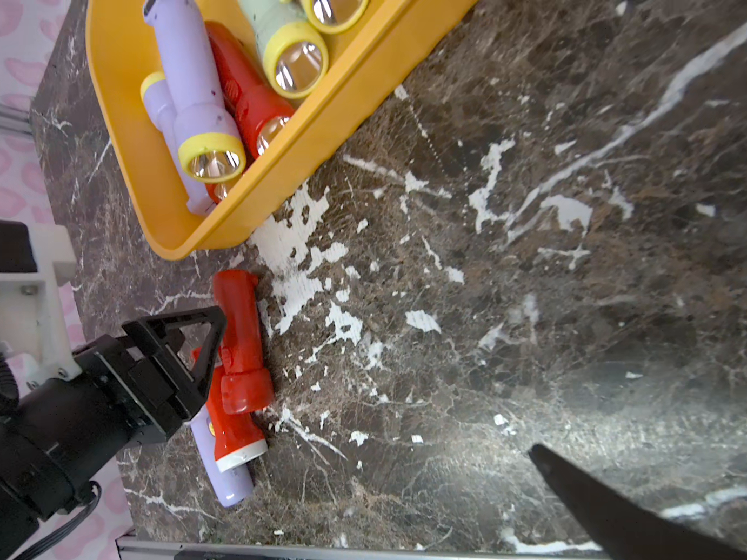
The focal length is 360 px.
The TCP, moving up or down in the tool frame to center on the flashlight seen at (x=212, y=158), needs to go 7 centimeters up.
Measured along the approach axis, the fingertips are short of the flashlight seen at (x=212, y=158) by 25 centimeters.
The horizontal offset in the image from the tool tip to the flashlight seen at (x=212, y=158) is 12 centimeters to the left.
